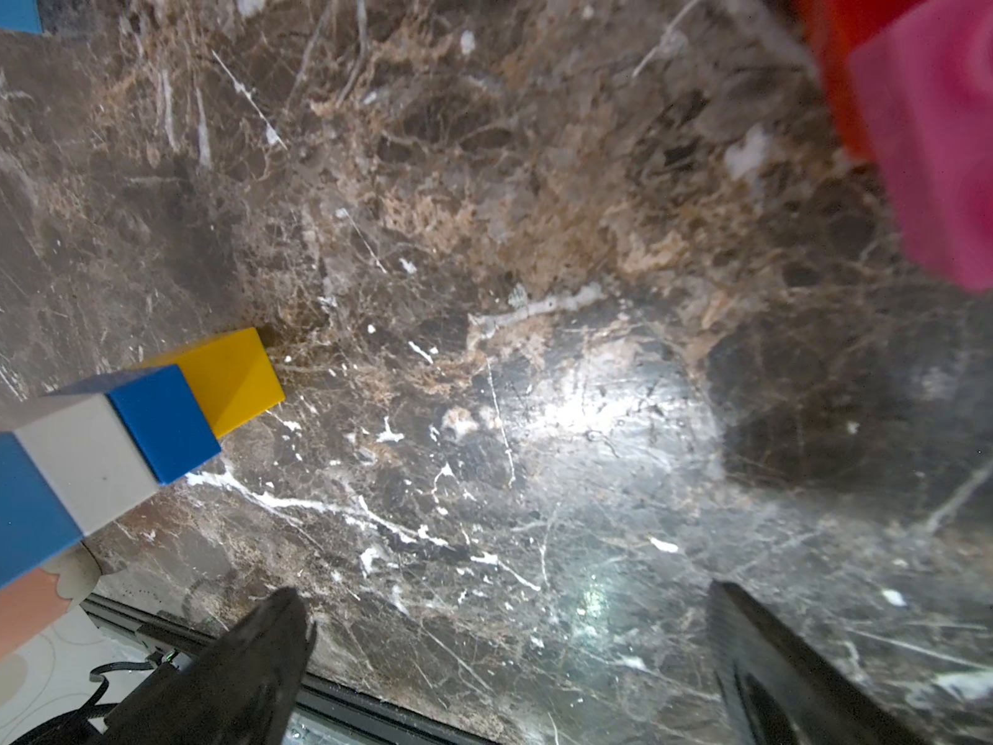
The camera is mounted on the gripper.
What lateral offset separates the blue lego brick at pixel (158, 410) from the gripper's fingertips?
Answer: left: 11.0cm
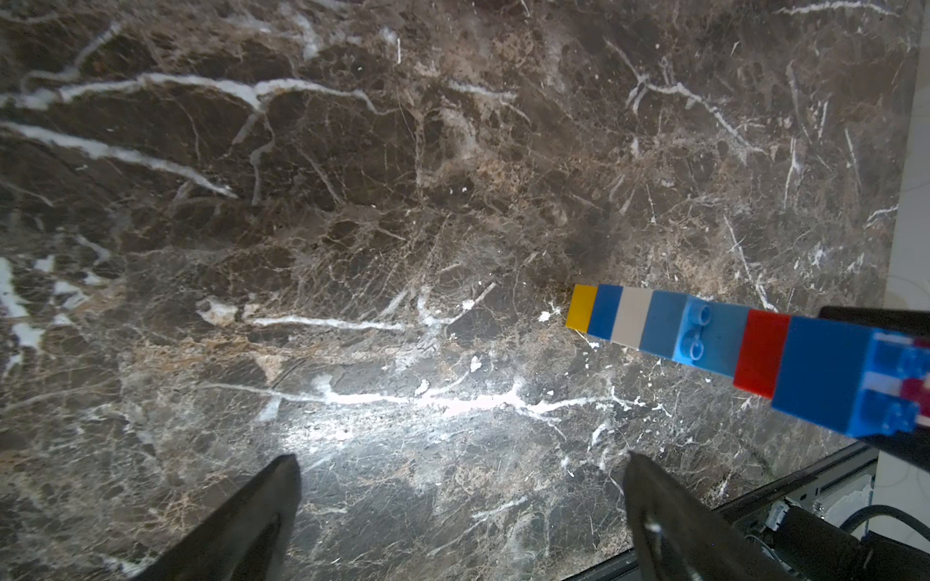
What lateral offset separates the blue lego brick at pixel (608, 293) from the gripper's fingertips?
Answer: right: 9.2cm
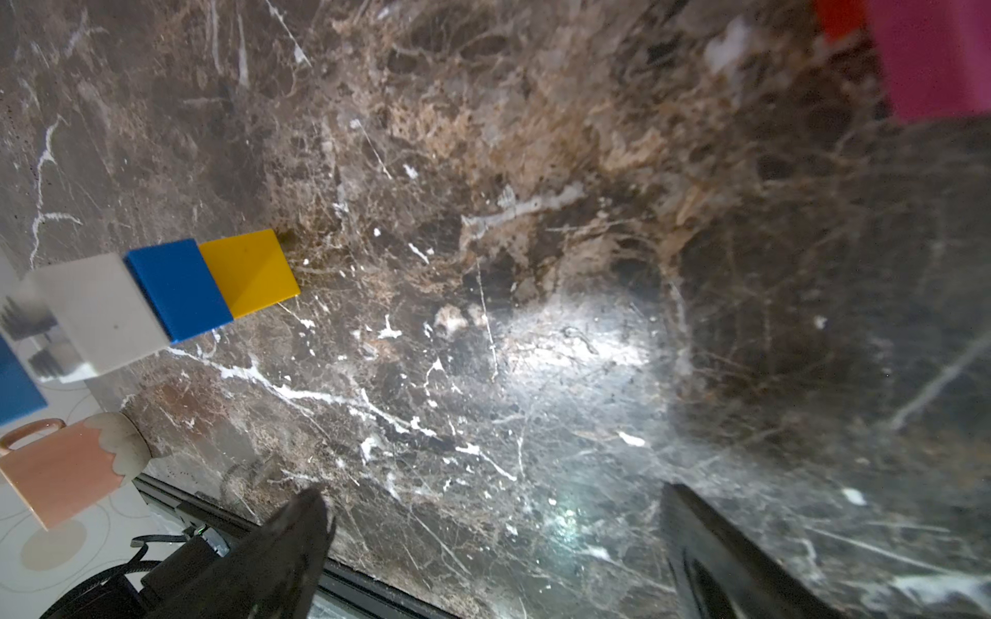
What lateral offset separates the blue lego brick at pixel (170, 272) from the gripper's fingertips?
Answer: left: 11.3cm
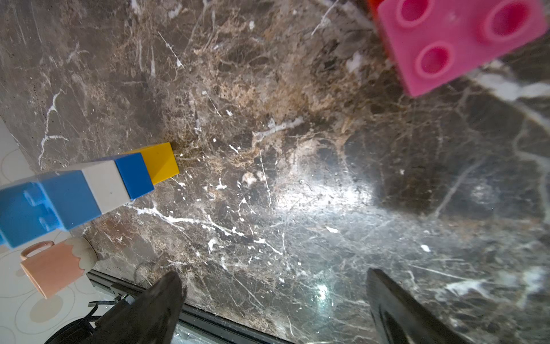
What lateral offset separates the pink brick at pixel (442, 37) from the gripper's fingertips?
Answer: right: 5.1cm
